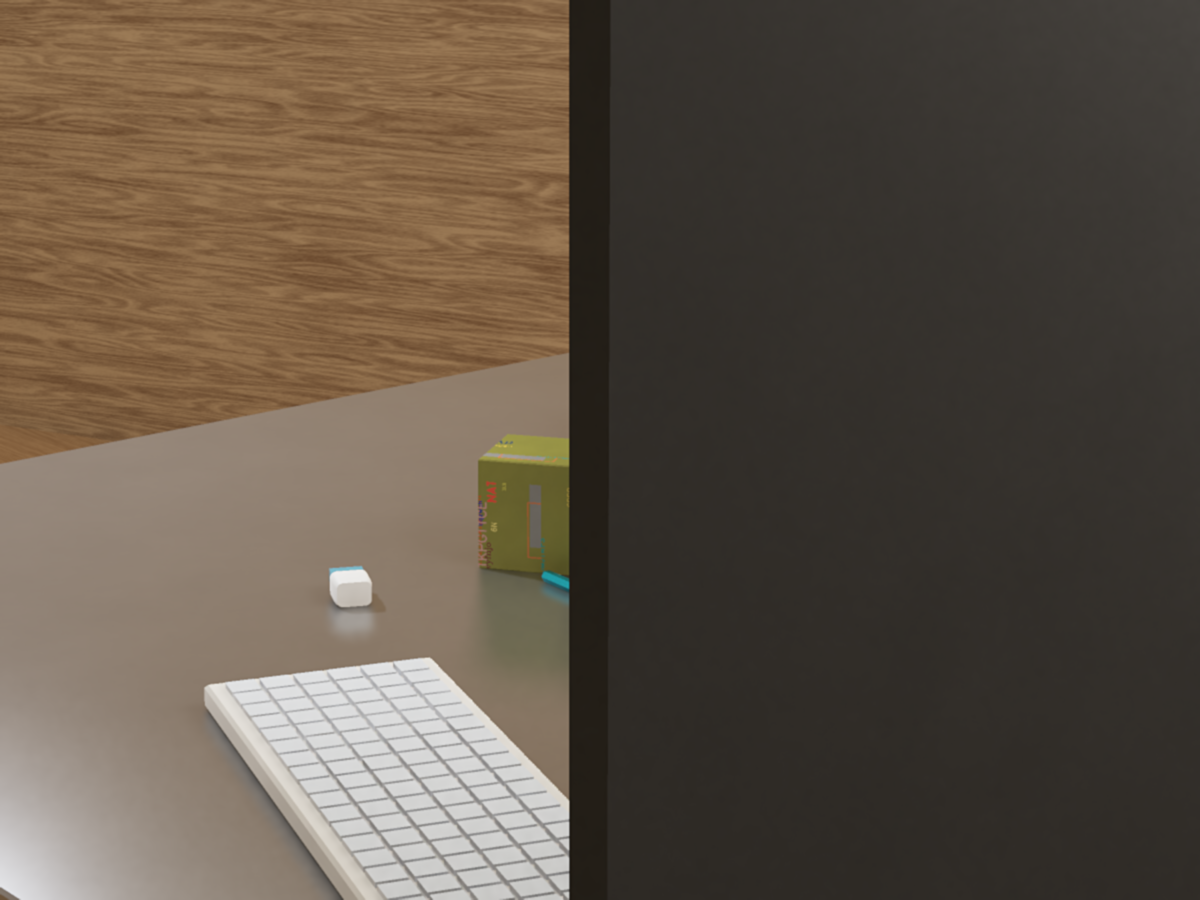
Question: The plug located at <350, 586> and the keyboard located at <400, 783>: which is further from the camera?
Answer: the plug

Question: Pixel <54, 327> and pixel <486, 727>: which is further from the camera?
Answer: pixel <54, 327>

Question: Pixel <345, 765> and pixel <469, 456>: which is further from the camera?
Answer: pixel <469, 456>

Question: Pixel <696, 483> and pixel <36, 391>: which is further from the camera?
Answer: pixel <36, 391>

